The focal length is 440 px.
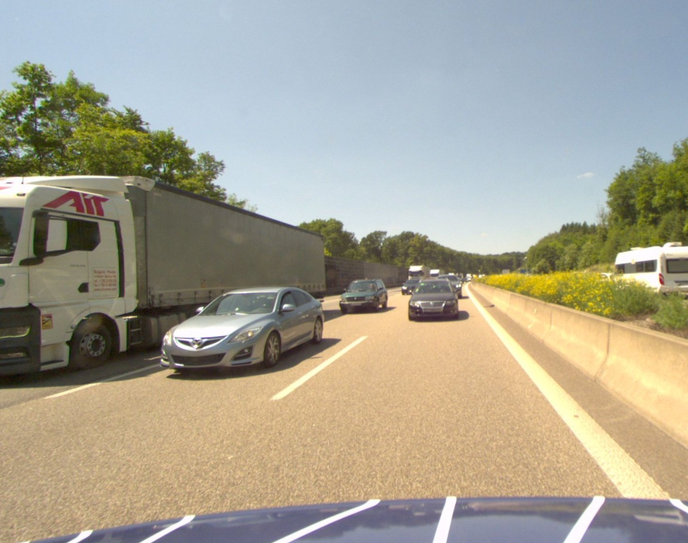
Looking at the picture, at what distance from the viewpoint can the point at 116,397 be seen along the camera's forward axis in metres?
7.76

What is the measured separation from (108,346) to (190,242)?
11.5 ft

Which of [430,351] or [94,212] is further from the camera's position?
[94,212]

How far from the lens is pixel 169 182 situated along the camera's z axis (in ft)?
109

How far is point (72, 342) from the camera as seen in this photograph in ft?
30.8

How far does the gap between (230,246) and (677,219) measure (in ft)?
186

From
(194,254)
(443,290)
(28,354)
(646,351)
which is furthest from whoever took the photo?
(443,290)

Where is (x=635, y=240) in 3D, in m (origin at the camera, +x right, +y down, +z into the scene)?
(45.62, -4.99, 59.57)

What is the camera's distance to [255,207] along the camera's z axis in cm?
5541

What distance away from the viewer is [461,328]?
13.0 m

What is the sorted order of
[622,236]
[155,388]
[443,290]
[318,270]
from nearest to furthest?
[155,388] → [443,290] → [318,270] → [622,236]

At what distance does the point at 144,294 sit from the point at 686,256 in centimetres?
1831

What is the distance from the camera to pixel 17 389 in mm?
9106

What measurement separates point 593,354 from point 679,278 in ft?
46.2

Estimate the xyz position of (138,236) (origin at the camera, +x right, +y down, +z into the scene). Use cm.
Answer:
(-432, -75, 1126)

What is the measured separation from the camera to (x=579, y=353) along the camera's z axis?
20.5 feet

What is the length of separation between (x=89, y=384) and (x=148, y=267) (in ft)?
10.2

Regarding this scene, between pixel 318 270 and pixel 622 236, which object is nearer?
pixel 318 270

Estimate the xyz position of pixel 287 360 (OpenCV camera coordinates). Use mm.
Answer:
(-1042, 1912, 9896)

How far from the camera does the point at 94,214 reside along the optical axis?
400 inches

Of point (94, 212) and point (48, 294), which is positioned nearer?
point (48, 294)

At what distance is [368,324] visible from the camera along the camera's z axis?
1627cm

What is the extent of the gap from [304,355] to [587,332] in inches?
248
